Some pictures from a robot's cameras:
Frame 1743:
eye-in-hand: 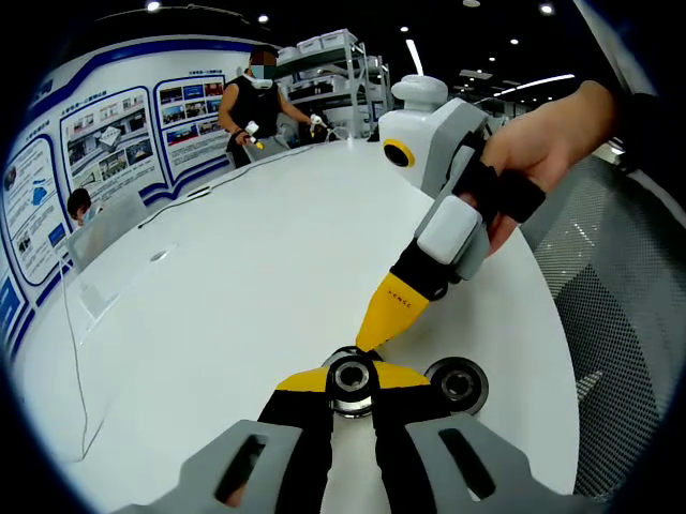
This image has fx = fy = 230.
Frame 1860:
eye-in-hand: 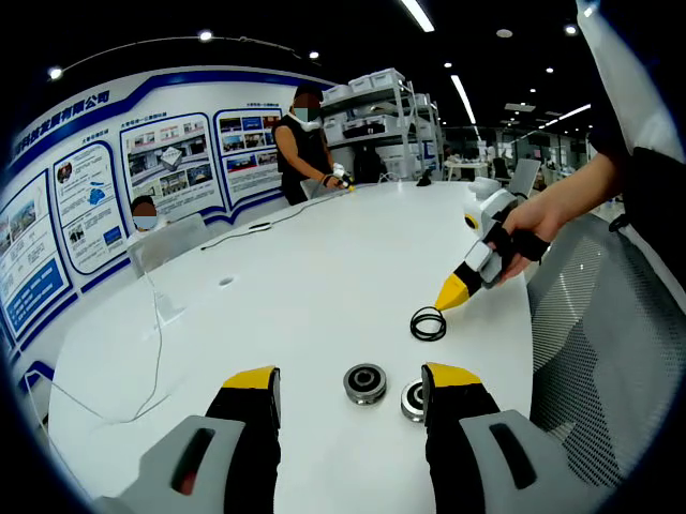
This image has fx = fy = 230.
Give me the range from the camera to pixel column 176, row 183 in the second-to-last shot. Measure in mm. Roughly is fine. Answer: 1619 mm.
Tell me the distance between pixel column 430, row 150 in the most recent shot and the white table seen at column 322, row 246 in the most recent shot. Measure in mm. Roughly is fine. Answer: 3503 mm.
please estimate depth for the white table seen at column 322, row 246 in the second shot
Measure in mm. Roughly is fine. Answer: 598 mm.
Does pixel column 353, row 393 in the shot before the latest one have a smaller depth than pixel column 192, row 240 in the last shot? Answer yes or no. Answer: Yes.
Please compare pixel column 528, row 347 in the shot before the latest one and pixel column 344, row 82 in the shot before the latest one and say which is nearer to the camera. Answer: Pixel column 528, row 347 in the shot before the latest one.
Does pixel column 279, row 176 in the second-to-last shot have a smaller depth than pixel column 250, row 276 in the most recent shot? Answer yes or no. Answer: No.
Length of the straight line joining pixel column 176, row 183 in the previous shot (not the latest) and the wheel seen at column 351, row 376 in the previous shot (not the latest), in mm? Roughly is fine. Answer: 2369 mm.
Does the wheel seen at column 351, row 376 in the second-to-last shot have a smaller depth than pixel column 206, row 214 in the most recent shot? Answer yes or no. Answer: Yes.
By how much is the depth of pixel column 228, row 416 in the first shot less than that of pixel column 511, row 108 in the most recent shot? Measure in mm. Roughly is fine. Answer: 3480 mm.
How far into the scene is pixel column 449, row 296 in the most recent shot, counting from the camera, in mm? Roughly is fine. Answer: 250 mm.
